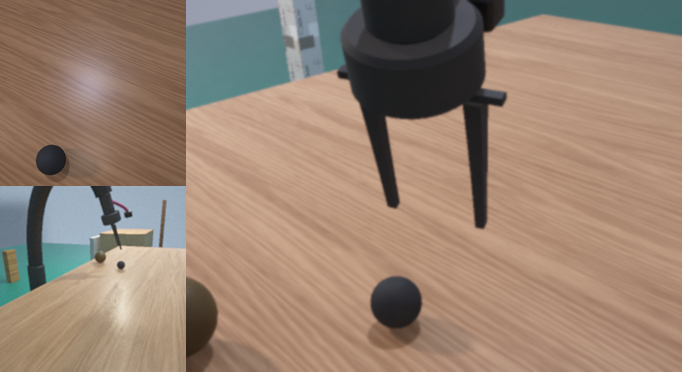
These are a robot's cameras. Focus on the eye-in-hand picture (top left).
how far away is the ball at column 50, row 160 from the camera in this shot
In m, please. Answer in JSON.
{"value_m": 0.192}

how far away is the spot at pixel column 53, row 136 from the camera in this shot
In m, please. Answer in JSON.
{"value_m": 0.244}

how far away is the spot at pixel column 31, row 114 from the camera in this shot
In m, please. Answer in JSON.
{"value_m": 0.260}

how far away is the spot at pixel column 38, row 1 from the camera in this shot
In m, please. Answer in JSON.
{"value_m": 0.348}

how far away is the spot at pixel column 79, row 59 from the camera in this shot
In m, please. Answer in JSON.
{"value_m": 0.292}

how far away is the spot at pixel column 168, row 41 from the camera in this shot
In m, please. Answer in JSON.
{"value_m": 0.292}

